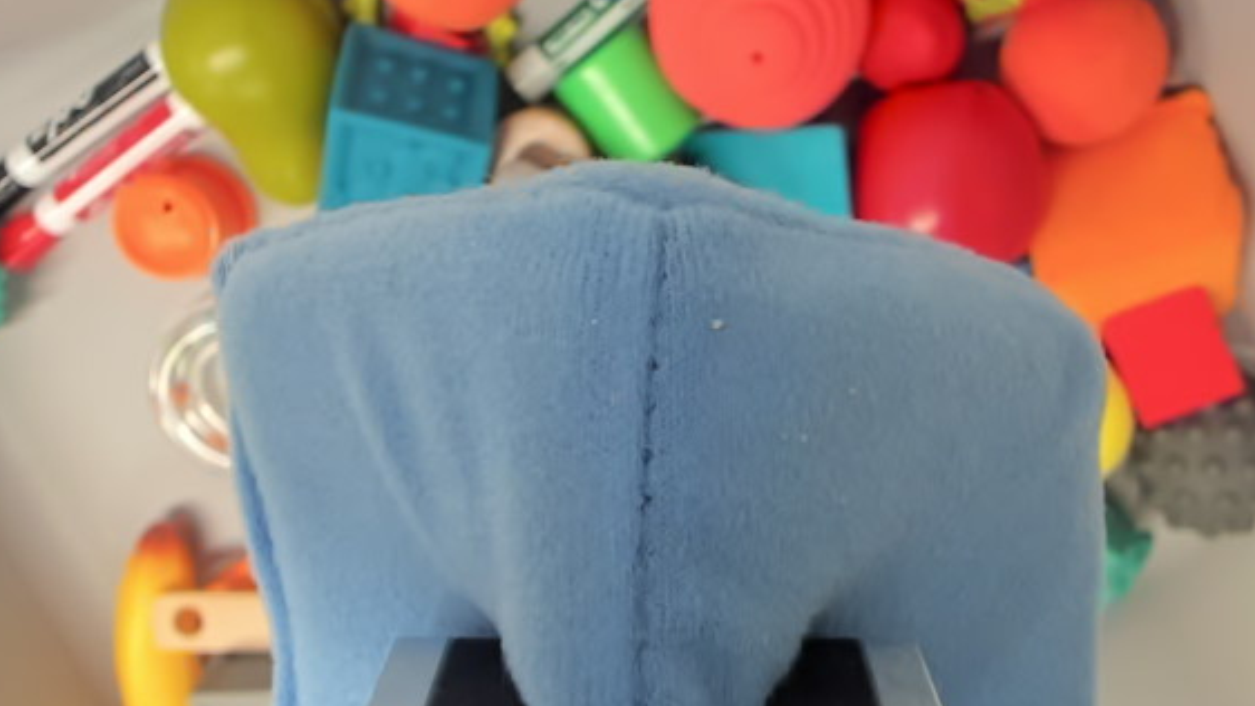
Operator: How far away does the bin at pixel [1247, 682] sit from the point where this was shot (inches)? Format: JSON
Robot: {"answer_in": 19.3}
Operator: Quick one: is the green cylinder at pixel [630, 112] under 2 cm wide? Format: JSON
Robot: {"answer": false}
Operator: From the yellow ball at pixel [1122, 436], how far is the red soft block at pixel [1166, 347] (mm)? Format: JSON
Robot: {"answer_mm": 40}
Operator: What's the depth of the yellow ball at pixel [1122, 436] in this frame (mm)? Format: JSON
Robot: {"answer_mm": 466}
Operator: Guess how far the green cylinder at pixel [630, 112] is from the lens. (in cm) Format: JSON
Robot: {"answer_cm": 43.1}
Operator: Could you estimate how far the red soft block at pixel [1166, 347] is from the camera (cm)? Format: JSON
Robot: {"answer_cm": 46.3}
